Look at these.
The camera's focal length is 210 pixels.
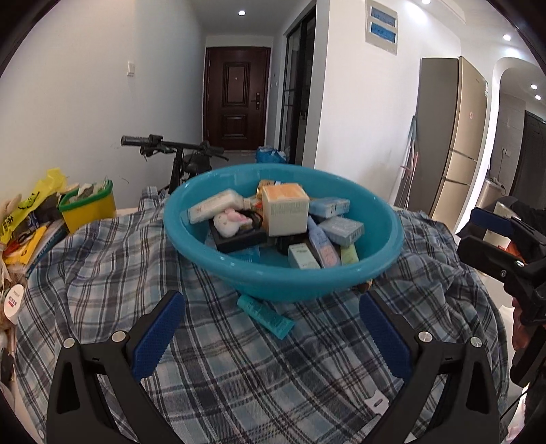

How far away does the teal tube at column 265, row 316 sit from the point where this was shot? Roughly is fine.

0.2 meters

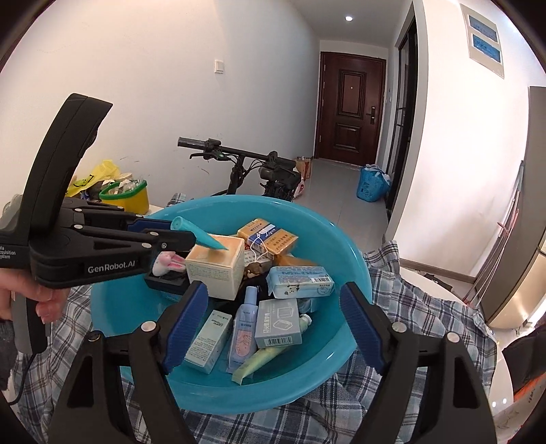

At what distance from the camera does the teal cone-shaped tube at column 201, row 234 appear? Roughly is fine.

0.2 meters

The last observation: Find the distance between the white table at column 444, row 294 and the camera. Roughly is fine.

0.3 meters

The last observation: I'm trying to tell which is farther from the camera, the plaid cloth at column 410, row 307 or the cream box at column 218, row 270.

the plaid cloth

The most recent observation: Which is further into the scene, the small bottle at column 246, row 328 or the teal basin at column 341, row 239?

the teal basin

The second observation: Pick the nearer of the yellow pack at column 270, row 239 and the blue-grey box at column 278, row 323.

the blue-grey box

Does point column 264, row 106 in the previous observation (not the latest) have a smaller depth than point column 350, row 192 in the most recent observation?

no

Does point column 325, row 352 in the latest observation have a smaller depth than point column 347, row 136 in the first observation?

yes

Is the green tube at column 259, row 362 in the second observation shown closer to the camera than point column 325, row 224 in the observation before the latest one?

yes

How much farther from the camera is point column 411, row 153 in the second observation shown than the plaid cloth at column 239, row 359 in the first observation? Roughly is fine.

1.0 meters

